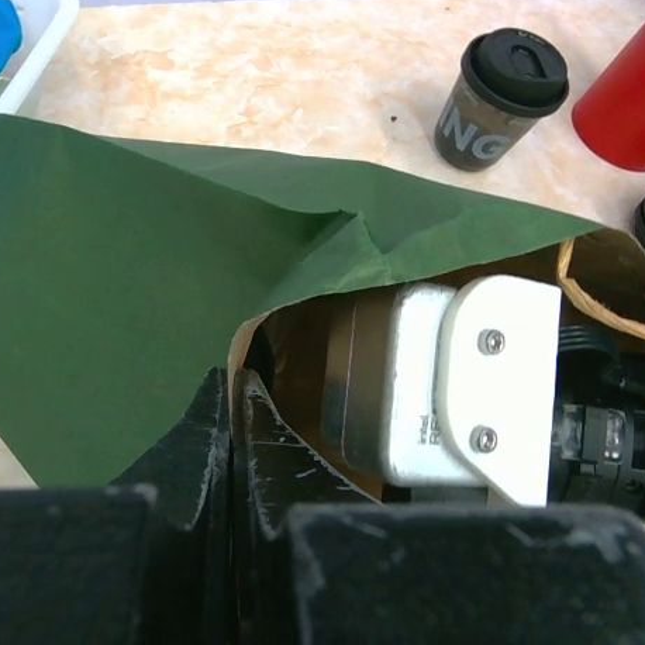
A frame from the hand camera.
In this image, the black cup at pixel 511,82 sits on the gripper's right.
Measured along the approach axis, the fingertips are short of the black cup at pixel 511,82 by 13.8 inches.
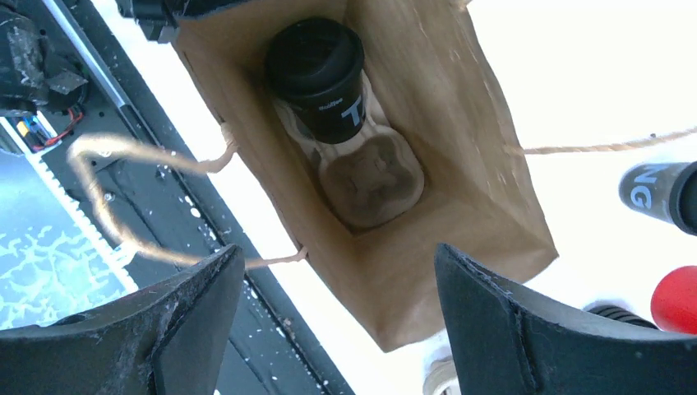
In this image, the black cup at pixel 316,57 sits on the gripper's left.
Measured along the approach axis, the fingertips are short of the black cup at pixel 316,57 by 7.2 inches.
